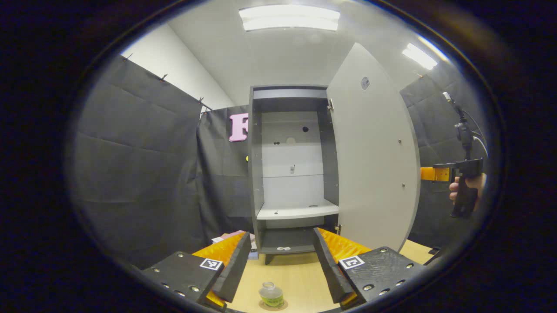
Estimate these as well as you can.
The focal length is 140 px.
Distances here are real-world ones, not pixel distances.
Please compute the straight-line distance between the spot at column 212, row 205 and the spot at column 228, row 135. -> Roughly 32 in.
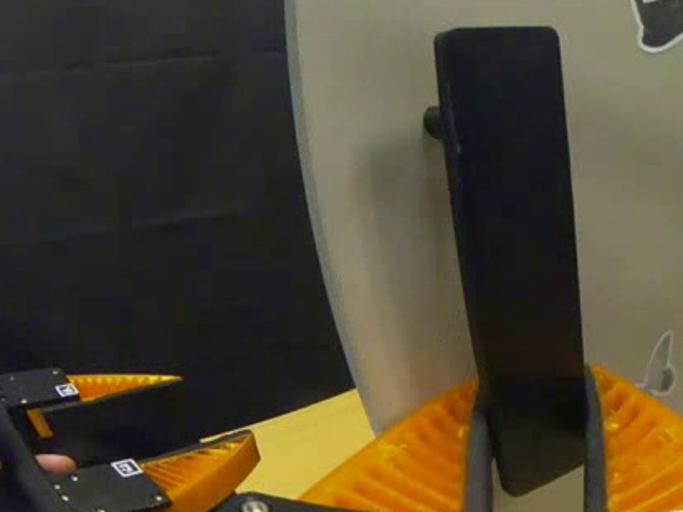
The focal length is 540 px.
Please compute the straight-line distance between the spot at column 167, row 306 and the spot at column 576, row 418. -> Roughly 31 in.
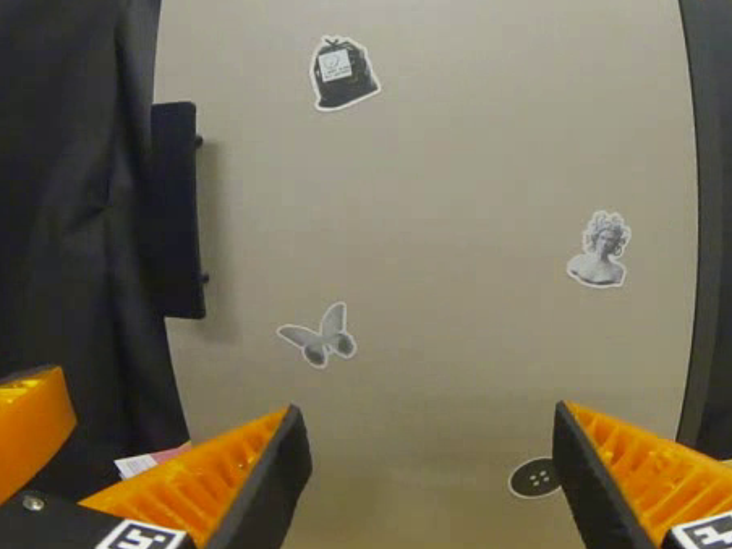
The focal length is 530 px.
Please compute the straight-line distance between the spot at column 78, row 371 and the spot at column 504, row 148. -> Roughly 32 in.
